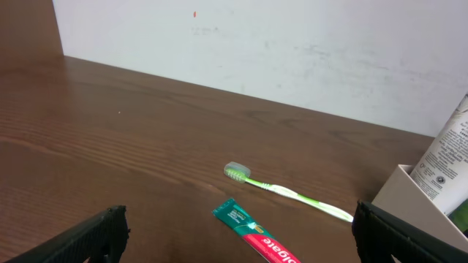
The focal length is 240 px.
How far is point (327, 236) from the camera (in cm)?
29.5
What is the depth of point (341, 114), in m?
0.615
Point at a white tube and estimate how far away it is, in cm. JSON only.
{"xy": [439, 174], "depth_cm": 24.3}
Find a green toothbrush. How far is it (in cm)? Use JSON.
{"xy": [236, 171], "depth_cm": 35.5}
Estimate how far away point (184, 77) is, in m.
0.630
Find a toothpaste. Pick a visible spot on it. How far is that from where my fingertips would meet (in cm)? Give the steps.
Where the fingertips would meet: at (233, 215), depth ≈ 9.5 cm
Toothpaste: at (229, 212), depth ≈ 29.1 cm
Forward = object depth − fingertip depth = 29.1 − 9.5 = 19.6 cm
Right of the fingertips ≈ -0.6 cm
Down from the fingertips ≈ 6.6 cm
Distance = √(forward² + right² + down²) = √(19.6² + (-0.6)² + 6.6²) = 20.7 cm
